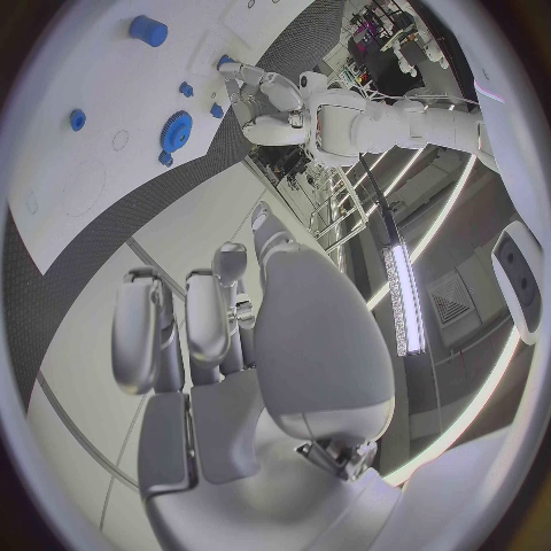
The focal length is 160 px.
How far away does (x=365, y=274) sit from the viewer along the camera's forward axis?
8.627ft

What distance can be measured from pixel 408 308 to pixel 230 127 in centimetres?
79.3

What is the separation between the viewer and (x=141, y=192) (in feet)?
0.776

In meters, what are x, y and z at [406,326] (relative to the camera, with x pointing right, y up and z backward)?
(0.521, -0.157, -0.445)

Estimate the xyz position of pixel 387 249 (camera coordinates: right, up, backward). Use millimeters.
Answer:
(514, 89, -565)

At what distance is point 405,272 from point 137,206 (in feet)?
2.906

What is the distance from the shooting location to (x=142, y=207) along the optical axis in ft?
0.896

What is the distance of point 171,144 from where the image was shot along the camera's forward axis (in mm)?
192

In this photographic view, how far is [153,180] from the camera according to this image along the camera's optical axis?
25.0 cm

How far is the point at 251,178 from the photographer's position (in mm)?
1277

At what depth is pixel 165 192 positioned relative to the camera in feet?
1.080

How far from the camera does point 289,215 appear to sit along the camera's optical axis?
4.333 ft

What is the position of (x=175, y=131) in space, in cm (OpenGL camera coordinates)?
(-15.2, 18.5, -18.1)

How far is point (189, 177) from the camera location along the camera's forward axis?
39.0 cm

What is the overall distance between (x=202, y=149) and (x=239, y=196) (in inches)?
37.27

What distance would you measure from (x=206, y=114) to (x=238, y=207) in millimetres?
1045

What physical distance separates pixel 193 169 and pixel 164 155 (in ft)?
0.604

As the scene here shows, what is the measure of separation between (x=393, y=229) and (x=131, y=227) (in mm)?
937
